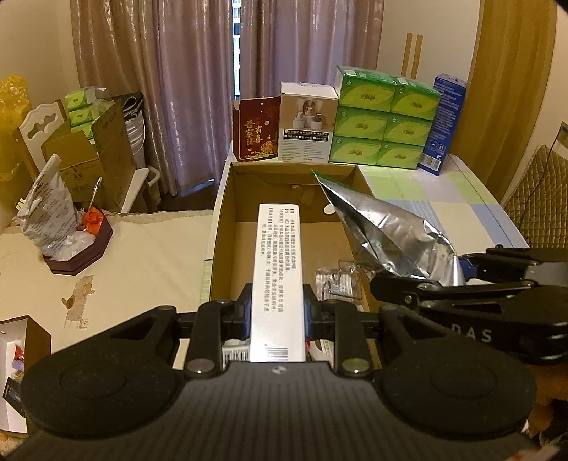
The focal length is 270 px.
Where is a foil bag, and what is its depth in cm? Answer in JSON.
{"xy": [387, 231], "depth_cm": 16.8}
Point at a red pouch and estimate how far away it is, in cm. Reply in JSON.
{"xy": [257, 129], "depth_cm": 59.2}
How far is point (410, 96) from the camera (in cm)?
52.7
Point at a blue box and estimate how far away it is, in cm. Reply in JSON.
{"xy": [446, 124], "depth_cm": 57.3}
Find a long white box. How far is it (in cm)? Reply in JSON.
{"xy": [277, 270], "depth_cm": 13.6}
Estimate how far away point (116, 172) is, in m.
0.979
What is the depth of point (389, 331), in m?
0.077
